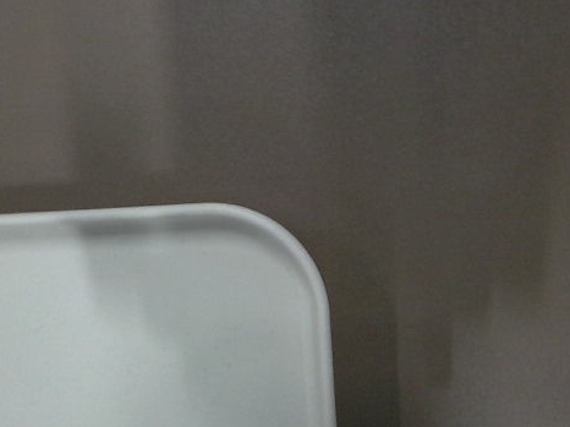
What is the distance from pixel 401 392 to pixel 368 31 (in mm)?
112

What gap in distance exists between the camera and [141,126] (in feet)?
0.579

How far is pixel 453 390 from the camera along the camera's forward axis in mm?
180

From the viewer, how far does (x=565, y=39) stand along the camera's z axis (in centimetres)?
15.9

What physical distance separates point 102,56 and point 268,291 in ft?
0.296

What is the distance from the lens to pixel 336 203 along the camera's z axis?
0.570 ft

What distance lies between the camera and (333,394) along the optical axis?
0.598 feet

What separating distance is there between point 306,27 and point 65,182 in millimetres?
91

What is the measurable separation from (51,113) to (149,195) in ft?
0.135

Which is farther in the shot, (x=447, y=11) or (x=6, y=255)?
(x=6, y=255)

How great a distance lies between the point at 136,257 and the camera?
0.601 feet

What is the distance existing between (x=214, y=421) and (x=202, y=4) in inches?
5.25

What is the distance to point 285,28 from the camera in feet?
0.546

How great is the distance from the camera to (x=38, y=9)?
0.571 feet

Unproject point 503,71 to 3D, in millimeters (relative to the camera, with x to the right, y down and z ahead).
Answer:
(63, -41, 162)

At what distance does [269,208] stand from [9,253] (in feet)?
0.292

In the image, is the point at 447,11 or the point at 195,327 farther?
the point at 195,327

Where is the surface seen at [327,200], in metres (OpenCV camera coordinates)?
(0.013, -0.004, 0.174)

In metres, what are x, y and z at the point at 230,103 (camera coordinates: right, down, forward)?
(-0.017, -0.034, 0.172)

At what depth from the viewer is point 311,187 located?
17.4 centimetres
